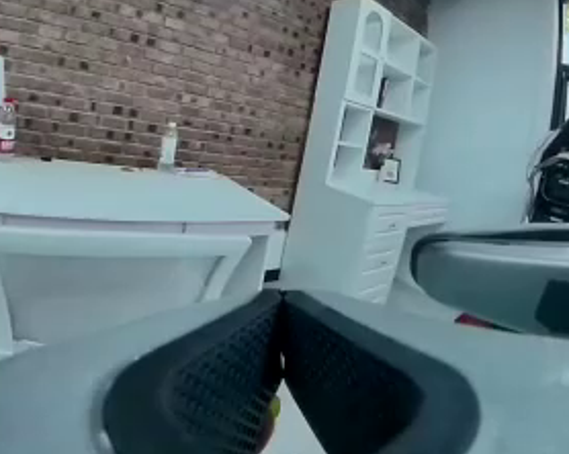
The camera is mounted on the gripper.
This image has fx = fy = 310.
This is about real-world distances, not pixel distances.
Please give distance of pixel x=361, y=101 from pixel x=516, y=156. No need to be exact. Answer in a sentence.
The distance of pixel x=361, y=101 from pixel x=516, y=156 is about 1.4 m.
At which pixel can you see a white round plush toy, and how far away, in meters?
I can't tell, because I don't see any white round plush toy.
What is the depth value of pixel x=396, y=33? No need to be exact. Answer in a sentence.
The estimated depth of pixel x=396, y=33 from the camera is 1.8 m.
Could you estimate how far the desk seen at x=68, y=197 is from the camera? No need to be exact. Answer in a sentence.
Seen from the camera, the desk seen at x=68, y=197 lies at a depth of 0.8 m.
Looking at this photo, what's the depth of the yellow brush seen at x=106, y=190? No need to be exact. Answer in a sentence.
There isn't a yellow brush in this view.
